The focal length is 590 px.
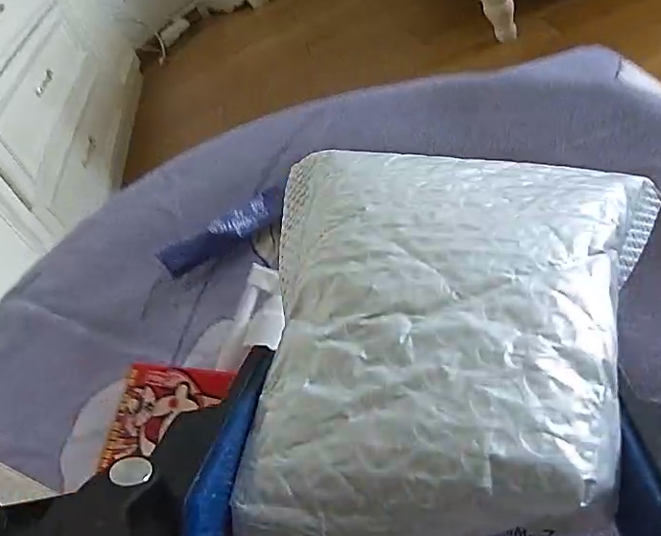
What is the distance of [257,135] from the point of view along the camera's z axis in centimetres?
34.5

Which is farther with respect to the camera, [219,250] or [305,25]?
[305,25]

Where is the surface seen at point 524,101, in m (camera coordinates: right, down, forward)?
(0.091, -0.079, 0.260)

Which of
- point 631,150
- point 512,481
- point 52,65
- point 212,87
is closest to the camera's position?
point 512,481

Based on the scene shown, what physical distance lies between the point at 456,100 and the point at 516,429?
0.235 meters

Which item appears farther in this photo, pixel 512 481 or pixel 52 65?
pixel 52 65

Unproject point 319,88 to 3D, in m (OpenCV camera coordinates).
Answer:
(-0.037, -0.487, 1.566)

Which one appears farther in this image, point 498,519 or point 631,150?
point 631,150

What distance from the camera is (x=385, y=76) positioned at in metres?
1.459

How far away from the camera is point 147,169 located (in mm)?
1710

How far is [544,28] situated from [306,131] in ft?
4.034

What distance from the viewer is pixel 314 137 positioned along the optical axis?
31.9 centimetres

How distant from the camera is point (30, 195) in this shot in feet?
3.752

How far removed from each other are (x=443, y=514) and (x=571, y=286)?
0.144 feet

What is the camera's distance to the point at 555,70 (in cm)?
26.6

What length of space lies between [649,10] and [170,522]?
1.500 m

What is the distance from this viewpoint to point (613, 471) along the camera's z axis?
0.250 feet

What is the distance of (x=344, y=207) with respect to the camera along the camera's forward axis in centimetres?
12.3

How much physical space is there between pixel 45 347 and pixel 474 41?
1.355m

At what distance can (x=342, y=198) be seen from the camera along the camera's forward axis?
0.126 m

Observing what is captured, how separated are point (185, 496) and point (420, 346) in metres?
0.043

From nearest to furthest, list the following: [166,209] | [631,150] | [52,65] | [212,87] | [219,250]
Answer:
[631,150]
[219,250]
[166,209]
[52,65]
[212,87]

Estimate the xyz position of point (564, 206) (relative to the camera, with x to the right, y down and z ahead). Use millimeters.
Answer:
(45, -12, 108)
